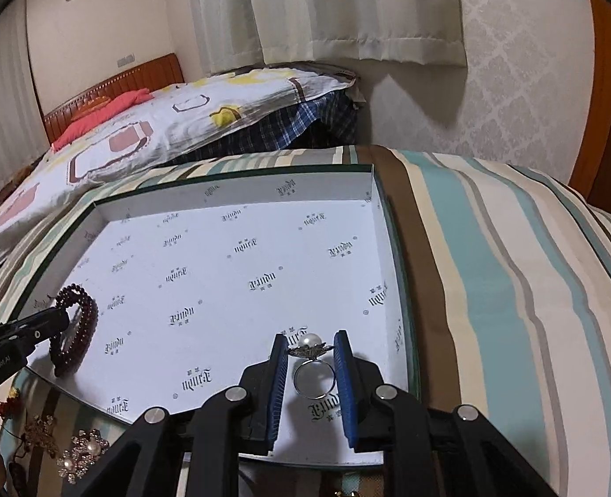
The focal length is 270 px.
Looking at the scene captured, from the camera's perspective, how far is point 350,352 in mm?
94

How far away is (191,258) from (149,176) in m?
0.292

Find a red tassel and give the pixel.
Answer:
[9,404]

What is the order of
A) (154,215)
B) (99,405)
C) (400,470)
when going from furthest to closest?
(154,215) → (99,405) → (400,470)

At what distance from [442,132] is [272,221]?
695 millimetres

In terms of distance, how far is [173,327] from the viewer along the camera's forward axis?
15.6 centimetres

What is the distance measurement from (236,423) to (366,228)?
173 mm

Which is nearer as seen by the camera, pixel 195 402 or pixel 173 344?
pixel 195 402

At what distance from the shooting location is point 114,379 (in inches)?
5.01

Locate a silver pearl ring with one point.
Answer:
(311, 357)

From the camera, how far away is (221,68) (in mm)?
1171

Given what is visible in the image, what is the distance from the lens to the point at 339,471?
0.087m

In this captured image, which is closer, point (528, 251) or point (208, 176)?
point (528, 251)

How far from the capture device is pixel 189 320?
0.159m

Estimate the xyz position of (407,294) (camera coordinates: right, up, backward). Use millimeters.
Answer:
(49, -22, -121)

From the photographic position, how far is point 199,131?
615 millimetres

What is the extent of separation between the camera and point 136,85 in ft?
5.896

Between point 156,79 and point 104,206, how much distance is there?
254.9 centimetres

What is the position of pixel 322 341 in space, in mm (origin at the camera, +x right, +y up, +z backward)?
(9, -50, -140)
